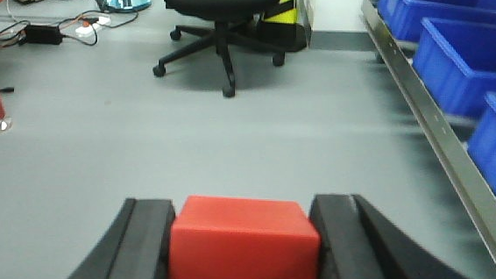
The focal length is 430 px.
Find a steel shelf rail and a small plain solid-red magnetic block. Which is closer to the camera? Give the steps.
Steel shelf rail: at (495, 227), depth: about 96.4 cm
Small plain solid-red magnetic block: at (244, 253), depth: about 9.6 cm
Comparison: 9.6 < 96.4
Answer: small plain solid-red magnetic block
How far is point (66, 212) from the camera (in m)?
1.384
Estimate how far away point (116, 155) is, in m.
1.606
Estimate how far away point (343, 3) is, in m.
2.163
